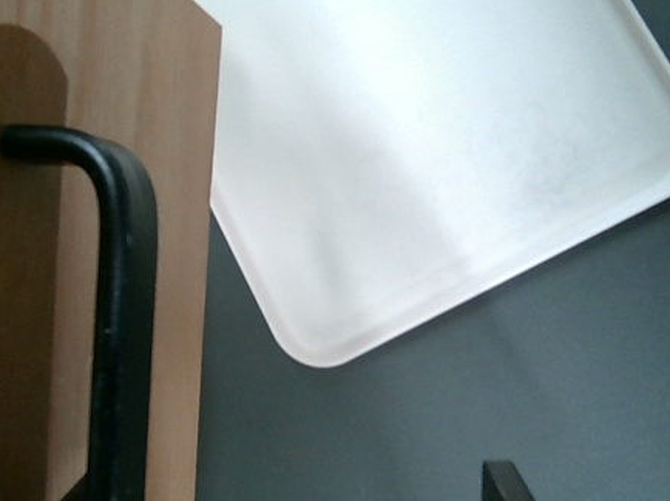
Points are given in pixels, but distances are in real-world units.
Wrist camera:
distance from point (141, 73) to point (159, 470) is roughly 13.0 cm
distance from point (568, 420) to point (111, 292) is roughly 29.9 cm
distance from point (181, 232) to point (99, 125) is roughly 5.3 cm
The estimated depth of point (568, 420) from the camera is 34.0 cm.
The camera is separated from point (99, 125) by 17.0 cm.
